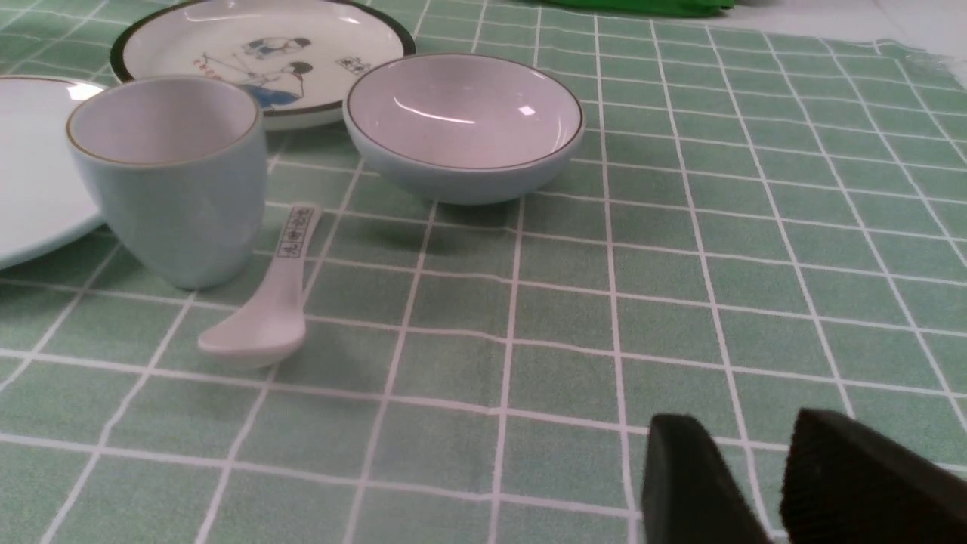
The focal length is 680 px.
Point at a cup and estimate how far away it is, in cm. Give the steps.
Position in the image: (166, 134)
Endpoints: (158, 77), (186, 289)
Span in pixels = √((186 - 158)² + (289 - 77)²) = 214 px
Physical span ≈ 9.3 cm
Distance from the camera = focal length × physical span / span in pixels = 680 × 9.3 / 214 = 29.6 cm
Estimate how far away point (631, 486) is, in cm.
25.5
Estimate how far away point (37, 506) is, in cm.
23.2
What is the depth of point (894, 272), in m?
0.362
